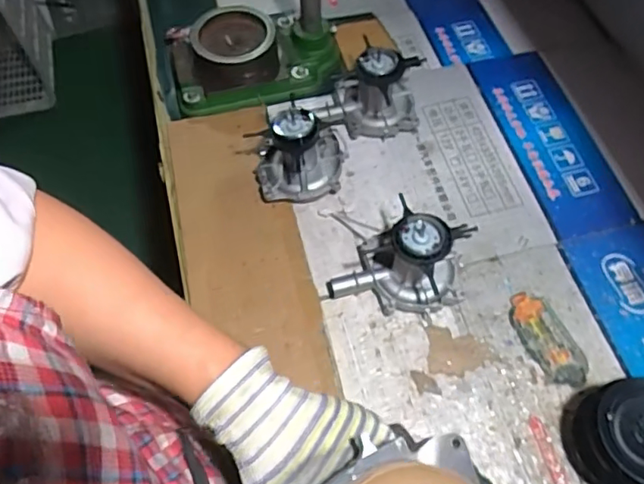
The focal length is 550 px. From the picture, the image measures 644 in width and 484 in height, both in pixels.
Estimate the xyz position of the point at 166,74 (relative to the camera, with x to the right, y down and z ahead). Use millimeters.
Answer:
(-260, -279, 913)

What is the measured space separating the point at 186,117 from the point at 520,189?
0.495 m

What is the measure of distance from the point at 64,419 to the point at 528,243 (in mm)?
636

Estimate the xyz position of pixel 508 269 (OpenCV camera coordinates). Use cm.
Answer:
(23.5, 3.5, 69.2)

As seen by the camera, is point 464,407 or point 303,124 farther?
point 303,124

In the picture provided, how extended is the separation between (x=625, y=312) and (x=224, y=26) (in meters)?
0.690

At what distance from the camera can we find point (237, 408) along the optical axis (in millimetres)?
296

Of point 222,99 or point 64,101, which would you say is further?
point 64,101

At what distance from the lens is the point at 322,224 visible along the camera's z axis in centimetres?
73.1

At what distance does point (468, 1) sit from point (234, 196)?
53.5 cm

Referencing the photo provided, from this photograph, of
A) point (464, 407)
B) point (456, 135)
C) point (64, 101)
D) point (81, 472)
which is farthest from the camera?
point (64, 101)

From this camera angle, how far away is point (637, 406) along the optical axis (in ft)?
1.734

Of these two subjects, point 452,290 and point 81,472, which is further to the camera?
point 452,290

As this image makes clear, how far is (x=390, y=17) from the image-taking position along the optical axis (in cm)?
91.1

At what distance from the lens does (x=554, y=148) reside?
77.7cm

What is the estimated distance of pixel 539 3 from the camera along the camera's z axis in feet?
2.911

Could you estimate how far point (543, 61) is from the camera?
0.851 metres

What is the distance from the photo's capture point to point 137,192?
1.489m

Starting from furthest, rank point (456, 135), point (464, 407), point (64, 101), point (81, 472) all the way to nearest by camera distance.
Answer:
point (64, 101) → point (456, 135) → point (464, 407) → point (81, 472)

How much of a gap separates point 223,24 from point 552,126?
0.518m

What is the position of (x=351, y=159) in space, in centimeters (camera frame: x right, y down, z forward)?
(4.1, -11.6, 77.3)

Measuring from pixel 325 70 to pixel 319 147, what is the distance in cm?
17.3

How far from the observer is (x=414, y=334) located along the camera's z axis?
2.141ft
